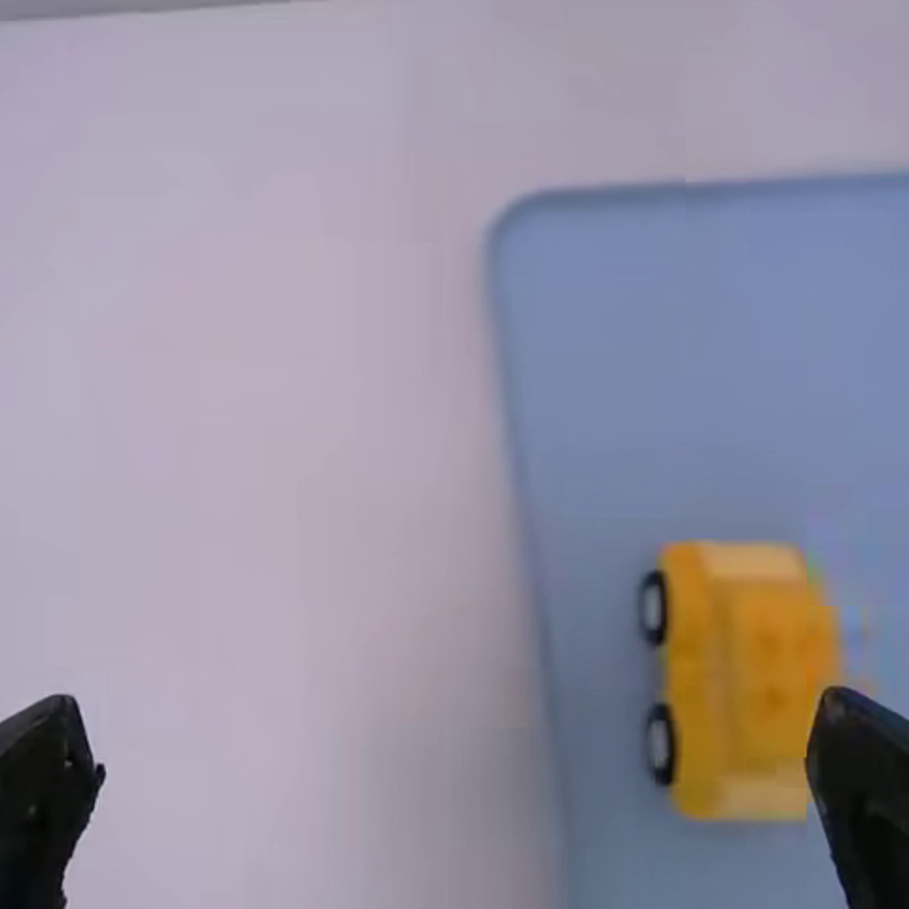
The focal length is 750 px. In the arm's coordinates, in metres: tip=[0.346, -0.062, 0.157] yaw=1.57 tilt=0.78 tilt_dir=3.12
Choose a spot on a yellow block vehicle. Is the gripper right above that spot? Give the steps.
Yellow block vehicle: pixel (739, 623)
Going straight down, the gripper lands at: (444, 725)
Gap right in the picture ≈ 0.094 m
Gap up in the picture ≈ 0.029 m
Picture right, in the arm's axes = (cos(yaw), sin(yaw)) = (cos(1.57), sin(1.57)) = (0.001, 1.000)
Picture up, in the arm's axes = (-sin(yaw), cos(yaw)) = (-1.000, 0.001)
Move = gap right * picture right + gap up * picture up = 0.094 * (0.001, 1.000) + 0.029 * (-1.000, 0.001) = (-0.029, 0.094) m
Target = tip + move = (0.346, -0.062) + (-0.029, 0.094) = (0.317, 0.032) m
Length of the move = sqrt((-0.029)^2 + 0.094^2) = 0.098 m
Lined up (within 0.02 m)? 0.098 >= 0.02, so no
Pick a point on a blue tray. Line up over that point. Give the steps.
Blue tray: pixel (807, 360)
Going straight down, the gripper lands at: (444, 725)
Gap right in the picture ≈ 0.163 m
Gap up in the picture ≈ 0.151 m
Picture right, in the arm's axes = (cos(yaw), sin(yaw)) = (cos(1.57), sin(1.57)) = (0.001, 1.000)
Picture up, in the arm's axes = (-sin(yaw), cos(yaw)) = (-1.000, 0.001)
Move = gap right * picture right + gap up * picture up = 0.163 * (0.001, 1.000) + 0.151 * (-1.000, 0.001) = (-0.151, 0.163) m
Target = tip + move = (0.346, -0.062) + (-0.151, 0.163) = (0.195, 0.101) m
Length of the move = sqrt((-0.151)^2 + 0.163^2) = 0.222 m
Already lined up (within 0.02 m)? 0.222 >= 0.02, so no
